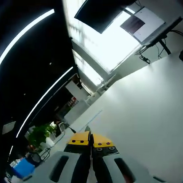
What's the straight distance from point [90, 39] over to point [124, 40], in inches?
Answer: 38.9 inches
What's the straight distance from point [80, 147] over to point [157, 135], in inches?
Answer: 5.3 inches
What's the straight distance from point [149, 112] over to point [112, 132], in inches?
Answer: 4.8 inches
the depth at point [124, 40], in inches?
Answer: 40.6 inches
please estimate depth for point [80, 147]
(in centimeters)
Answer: 6.8 centimeters
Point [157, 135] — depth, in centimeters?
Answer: 9.2 centimeters
